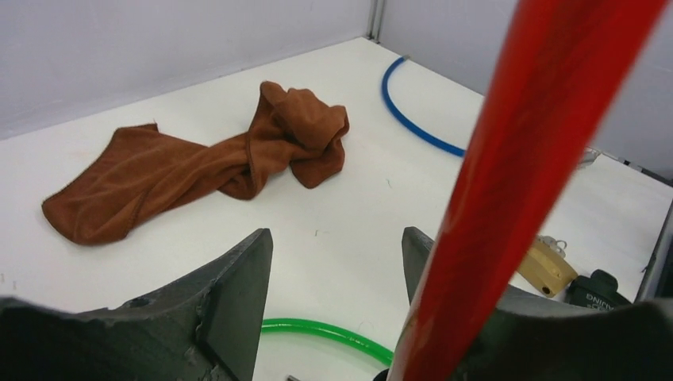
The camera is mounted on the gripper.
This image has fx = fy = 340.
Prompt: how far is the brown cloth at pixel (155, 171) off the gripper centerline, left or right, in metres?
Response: Maybe 0.234 metres left.

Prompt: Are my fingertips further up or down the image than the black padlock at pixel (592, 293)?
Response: The fingertips are further up in the image.

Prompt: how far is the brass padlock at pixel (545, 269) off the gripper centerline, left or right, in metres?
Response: Maybe 0.233 metres right.

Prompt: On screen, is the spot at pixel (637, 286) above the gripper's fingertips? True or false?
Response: False.

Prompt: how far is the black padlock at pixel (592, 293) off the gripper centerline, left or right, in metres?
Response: Maybe 0.266 metres right.

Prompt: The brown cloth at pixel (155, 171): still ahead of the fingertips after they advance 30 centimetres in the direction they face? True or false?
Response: false

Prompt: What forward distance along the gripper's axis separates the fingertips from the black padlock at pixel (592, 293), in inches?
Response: 2.4 inches in the pointing direction.

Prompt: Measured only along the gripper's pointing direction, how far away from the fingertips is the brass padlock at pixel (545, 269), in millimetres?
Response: 95 millimetres or so.

